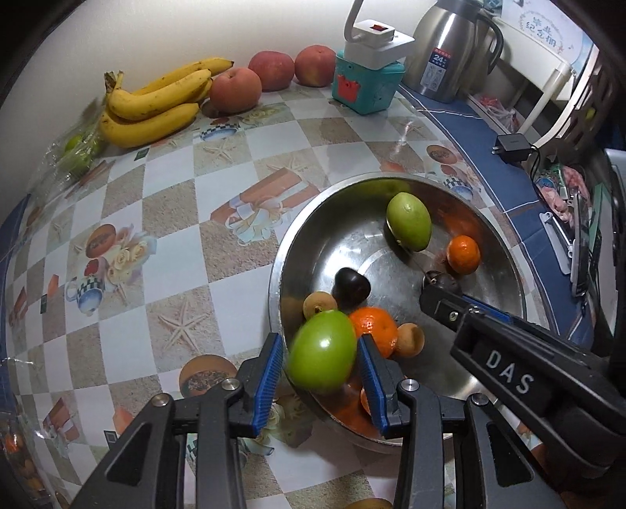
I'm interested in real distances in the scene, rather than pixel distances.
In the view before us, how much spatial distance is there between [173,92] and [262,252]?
263mm

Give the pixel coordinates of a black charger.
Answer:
[513, 143]

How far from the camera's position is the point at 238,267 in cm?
19.4

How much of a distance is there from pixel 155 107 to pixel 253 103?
139 millimetres

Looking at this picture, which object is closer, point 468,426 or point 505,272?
point 468,426

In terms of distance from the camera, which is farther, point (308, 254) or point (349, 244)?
point (349, 244)

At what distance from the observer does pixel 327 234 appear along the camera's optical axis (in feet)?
0.650

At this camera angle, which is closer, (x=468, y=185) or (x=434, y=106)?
(x=468, y=185)

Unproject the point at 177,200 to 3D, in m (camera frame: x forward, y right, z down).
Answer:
(0.210, -0.145, -0.078)

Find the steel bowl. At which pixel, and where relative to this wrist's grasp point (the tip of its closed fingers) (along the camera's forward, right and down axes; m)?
(313, 219), offset (0.051, -0.002, -0.078)

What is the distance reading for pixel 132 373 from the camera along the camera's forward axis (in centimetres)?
15.1

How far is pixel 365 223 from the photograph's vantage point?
0.215m

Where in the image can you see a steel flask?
(446, 51)

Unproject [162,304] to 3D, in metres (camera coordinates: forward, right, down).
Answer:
(0.176, -0.134, 0.025)

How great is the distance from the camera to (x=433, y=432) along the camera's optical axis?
0.051 m

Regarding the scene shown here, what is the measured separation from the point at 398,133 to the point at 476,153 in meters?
0.150

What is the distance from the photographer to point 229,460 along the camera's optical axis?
43 millimetres

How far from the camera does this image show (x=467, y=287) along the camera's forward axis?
20.6 centimetres

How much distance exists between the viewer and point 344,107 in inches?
11.37

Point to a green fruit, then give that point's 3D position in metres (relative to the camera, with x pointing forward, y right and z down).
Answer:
(322, 351), at (0.125, 0.003, 0.040)

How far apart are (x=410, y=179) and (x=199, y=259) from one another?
20.6 cm
